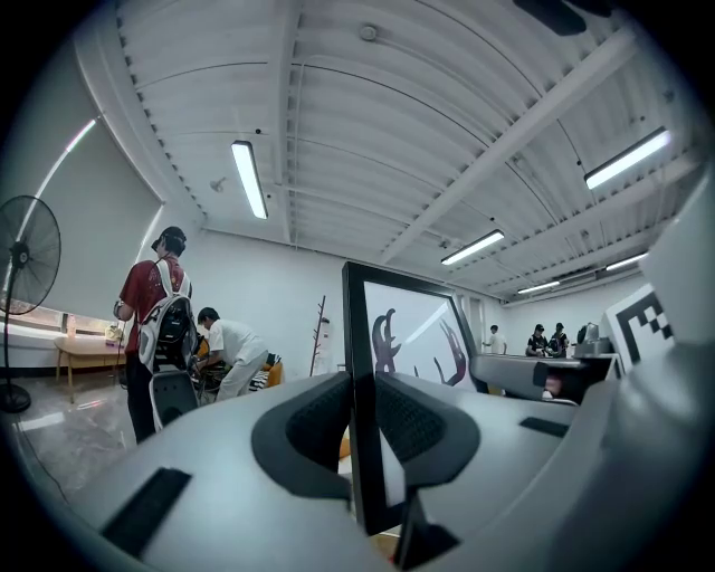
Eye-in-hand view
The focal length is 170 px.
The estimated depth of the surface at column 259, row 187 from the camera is 155 cm.
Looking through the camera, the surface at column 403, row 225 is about 252 cm away.
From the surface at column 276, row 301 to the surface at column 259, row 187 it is 192 cm.
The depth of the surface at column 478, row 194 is 166 cm.
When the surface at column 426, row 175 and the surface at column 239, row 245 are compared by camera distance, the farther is the surface at column 239, row 245.
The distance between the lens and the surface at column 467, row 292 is 427 cm.
